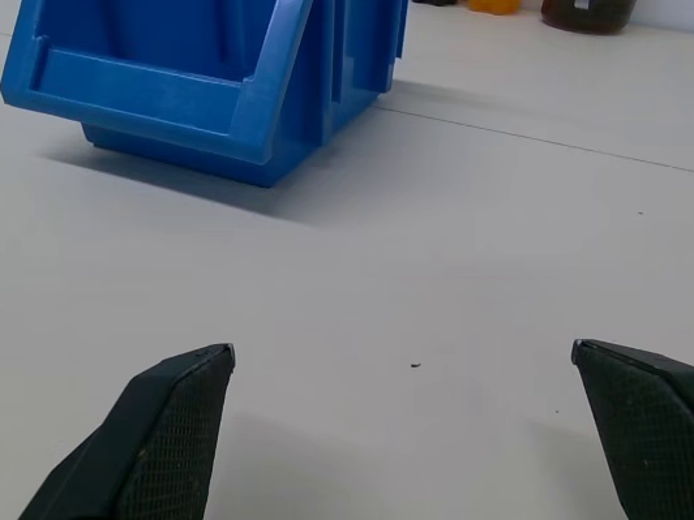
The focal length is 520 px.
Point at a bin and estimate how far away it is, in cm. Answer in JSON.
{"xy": [202, 78], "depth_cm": 18.6}
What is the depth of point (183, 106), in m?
0.187
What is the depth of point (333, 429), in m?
0.128
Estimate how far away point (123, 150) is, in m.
0.233
